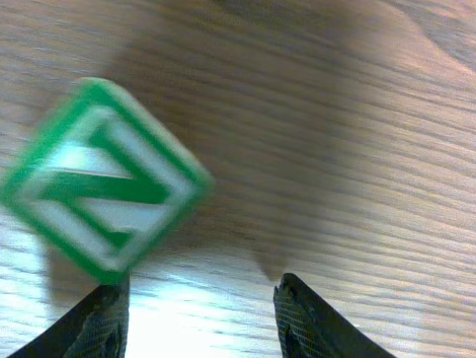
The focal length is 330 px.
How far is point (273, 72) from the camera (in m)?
0.09
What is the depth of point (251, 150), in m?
0.09
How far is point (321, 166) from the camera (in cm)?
9.7
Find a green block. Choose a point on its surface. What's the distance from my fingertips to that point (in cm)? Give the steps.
Where the fingertips would meet: pixel (195, 292), depth ≈ 9.5 cm
Green block: pixel (105, 184), depth ≈ 5.9 cm
Forward = object depth - fingertip depth = 5.9 - 9.5 = -3.6 cm
Right of the fingertips ≈ -1.6 cm
Down from the fingertips ≈ -3.2 cm
Distance = √(forward² + right² + down²) = √((-3.6)² + (-1.6)² + (-3.2)²) = 5.1 cm
